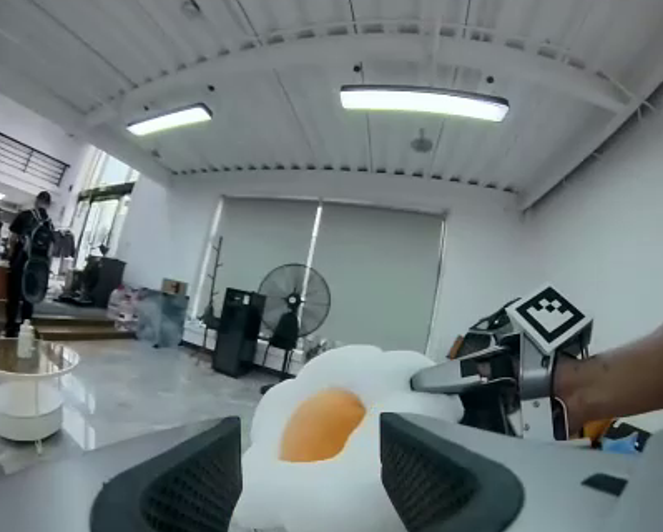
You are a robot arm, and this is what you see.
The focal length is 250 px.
From the camera's viewpoint, the farther of pixel 447,213 and pixel 431,92 is pixel 447,213.
The camera is separated from pixel 500,256 by 2.79 meters.
Taking depth into account, pixel 431,92 and pixel 417,290 are 2.19 meters apart.
Comparing how far pixel 130,271 and pixel 417,290 are from the camera, the nearer is pixel 417,290.
The distance from the camera to pixel 399,271 is 3.15 meters.
The camera is separated from pixel 231,315 by 2.67 meters.
The segment joining pixel 399,271 and pixel 231,315 has a length of 2.11 meters.
